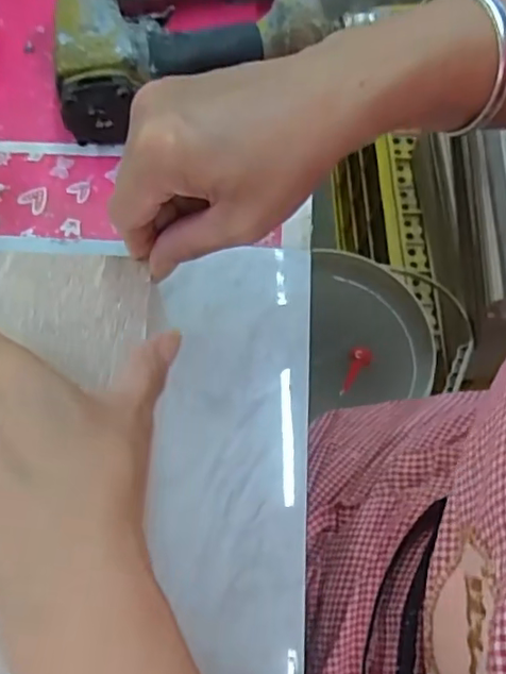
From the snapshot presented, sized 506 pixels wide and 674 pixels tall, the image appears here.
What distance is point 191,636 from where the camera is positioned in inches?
12.68

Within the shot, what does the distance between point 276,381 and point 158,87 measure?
191mm

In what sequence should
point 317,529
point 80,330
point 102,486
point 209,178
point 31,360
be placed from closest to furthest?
point 102,486
point 31,360
point 209,178
point 80,330
point 317,529

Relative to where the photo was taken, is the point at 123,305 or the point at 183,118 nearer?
the point at 183,118

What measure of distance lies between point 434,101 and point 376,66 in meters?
0.03

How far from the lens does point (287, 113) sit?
0.26 meters

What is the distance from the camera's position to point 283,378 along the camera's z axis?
39.4 centimetres

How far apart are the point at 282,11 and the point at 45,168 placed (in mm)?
202

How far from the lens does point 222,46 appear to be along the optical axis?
0.46 m

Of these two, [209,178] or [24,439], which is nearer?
[24,439]

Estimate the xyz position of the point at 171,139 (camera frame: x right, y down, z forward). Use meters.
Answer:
(-0.034, -0.079, 0.255)

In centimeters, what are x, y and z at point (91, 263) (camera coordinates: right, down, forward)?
(-8.3, -3.7, 31.6)

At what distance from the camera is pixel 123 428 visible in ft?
0.75

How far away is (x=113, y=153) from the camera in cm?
47.0

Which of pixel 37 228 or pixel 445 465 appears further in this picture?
pixel 37 228

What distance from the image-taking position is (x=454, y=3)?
28.4 centimetres

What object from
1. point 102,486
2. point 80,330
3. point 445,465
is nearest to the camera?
point 102,486

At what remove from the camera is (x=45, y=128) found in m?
0.47

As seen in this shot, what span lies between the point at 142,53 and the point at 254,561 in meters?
0.35

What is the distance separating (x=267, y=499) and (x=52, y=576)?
0.20 m

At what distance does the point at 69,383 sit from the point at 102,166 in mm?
272

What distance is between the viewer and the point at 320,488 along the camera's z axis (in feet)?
1.40

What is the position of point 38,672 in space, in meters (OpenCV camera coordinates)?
(-0.063, 0.098, 0.171)
